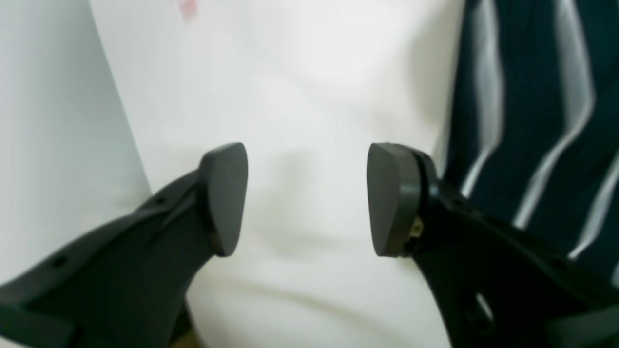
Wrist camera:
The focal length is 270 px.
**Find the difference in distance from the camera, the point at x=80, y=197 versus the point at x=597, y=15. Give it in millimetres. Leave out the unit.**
302

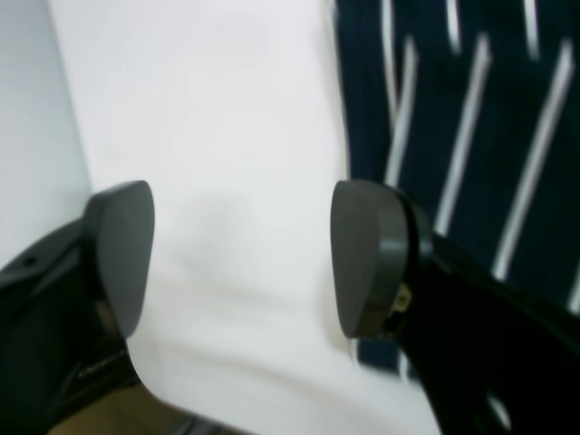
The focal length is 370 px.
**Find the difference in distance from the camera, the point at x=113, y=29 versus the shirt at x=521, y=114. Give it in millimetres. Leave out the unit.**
145

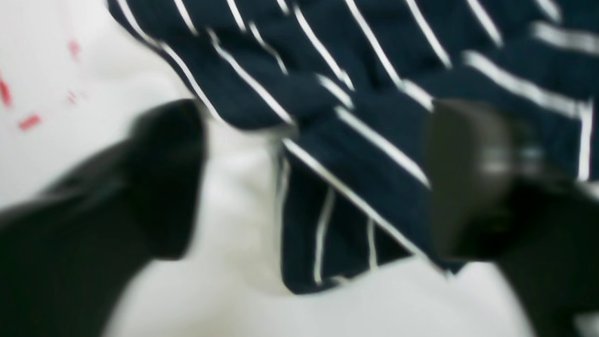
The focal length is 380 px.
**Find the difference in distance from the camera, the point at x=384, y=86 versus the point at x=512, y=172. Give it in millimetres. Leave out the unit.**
131

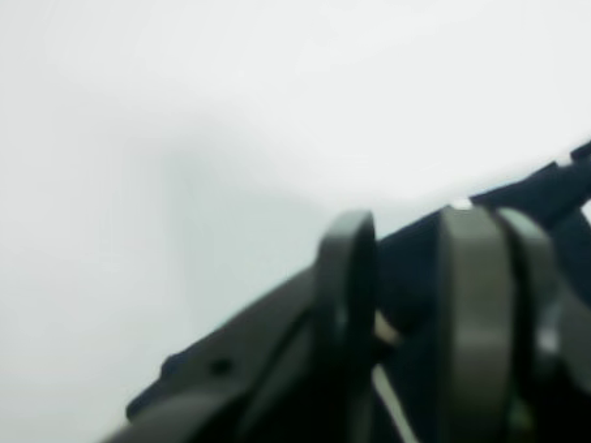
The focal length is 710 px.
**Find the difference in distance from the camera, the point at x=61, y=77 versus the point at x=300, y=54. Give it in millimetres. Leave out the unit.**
47

